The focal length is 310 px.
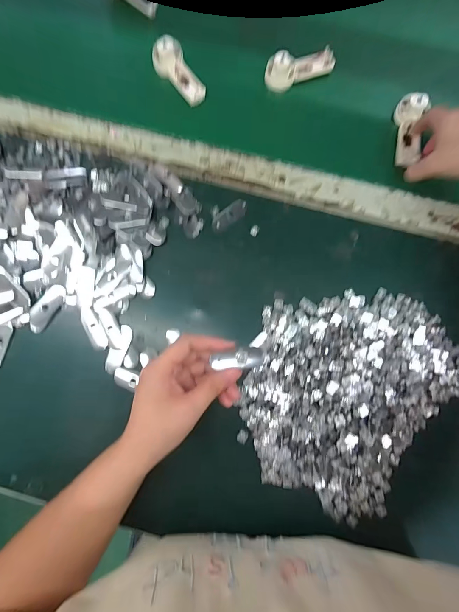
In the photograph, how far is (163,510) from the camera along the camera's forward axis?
15.73 inches

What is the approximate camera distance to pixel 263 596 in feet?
0.734

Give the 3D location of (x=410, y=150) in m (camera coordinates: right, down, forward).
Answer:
(0.233, -0.201, 0.397)

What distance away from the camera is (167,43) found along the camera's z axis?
0.397 metres

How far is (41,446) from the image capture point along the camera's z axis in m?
0.339

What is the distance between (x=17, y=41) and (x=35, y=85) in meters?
0.077

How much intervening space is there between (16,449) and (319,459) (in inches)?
12.86

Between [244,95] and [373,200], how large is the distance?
0.281 meters

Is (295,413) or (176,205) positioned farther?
(176,205)

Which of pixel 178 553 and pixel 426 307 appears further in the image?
pixel 426 307

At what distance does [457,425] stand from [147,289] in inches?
16.30

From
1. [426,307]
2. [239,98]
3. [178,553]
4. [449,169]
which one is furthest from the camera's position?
[239,98]

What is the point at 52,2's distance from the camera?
2.198 ft

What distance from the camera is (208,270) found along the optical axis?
37.1 centimetres

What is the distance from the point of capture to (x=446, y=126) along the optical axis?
31.5 centimetres

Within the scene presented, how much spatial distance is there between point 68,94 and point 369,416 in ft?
3.161

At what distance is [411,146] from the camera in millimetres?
396

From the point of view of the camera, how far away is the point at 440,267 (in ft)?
1.206

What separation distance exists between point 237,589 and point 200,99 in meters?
0.522

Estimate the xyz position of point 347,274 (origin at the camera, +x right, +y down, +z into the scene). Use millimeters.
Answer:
(140, -37, 365)

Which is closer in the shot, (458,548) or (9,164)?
(458,548)

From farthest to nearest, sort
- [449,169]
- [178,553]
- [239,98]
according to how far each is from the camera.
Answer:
[239,98], [449,169], [178,553]

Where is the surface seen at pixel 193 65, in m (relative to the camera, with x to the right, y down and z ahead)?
(-0.054, -0.364, 0.465)
